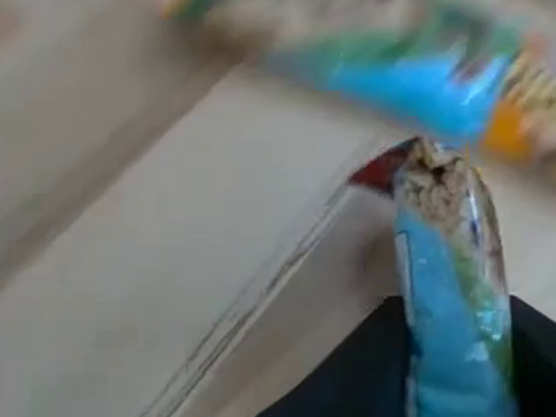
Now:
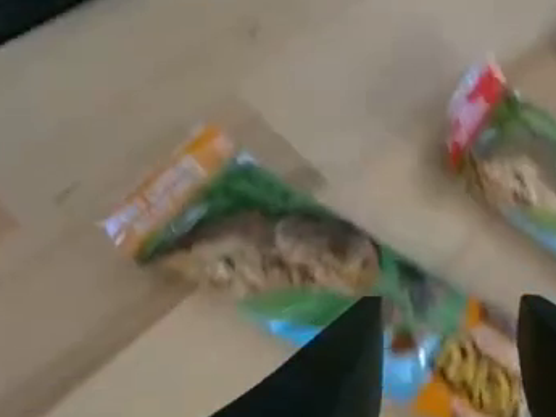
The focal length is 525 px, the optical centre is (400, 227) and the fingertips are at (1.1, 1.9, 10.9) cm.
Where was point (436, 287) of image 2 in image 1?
[489, 20]
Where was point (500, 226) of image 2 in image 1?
out of view
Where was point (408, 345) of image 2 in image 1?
[473, 71]
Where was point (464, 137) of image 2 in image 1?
out of view
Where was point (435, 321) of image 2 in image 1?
[495, 49]
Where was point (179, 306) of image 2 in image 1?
[225, 78]
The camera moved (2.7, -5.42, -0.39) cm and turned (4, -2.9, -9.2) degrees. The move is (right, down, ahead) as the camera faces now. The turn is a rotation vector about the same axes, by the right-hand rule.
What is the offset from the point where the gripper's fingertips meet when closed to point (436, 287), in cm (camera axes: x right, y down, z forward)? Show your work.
Same point in image 1: (489, 20)
Lens distortion: small
Corrected for the turn = (489, 20) rotated by (-4, 2.9, 9.2) degrees = (543, 78)
Shift in y = 78 - 287 = -209 px
Pixels from centre = 78 - 227 = -149 px
Depth = (focal length * move down - pixels from centre * move ahead) / shift = (525 * (-5.42) - (-149) * (-0.39)) / (-209) = (-2845.5 - 58.11) / (-209) = -2903.61 / (-209) = 13.9 cm
Right of the camera = (x - centre x) * depth / focal length = (436 - 400) * 13.9 / 525 = 1.0 cm
Down from the camera = (y - centre y) * depth / focal length = (287 - 227) * 13.9 / 525 = 1.6 cm
From the fingertips = (right, down, depth) - fingertips = (1.0, 1.6, 13.9) - (1.1, 1.9, 10.9) = (-0.1, -0.3, 3.0) cm
If I closed now, would that point be between the fingertips? no
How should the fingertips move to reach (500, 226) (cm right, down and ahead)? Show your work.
Same point in image 1: out of view, so can't triangulate
Estimated depth: about 16.5 cm
Right of the camera = (x - centre x) * depth / focal length = (500 - 400) * 16.5 / 525 = 3.1 cm
Down from the camera = (y - centre y) * depth / focal length = (226 - 227) * 16.5 / 525 = 0.0 cm
From the fingertips = (right, down, depth) - fingertips = (3.1, 0.0, 16.5) - (1.1, 1.9, 10.9) = (2.0, -1.9, 5.6) cm
If I closed now, would that point be between the fingertips? no
